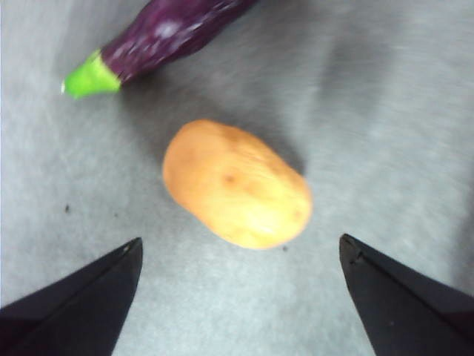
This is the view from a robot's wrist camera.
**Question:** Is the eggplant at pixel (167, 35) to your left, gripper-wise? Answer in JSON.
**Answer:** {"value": true}

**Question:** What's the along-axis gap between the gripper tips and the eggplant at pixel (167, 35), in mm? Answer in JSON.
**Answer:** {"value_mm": 75}

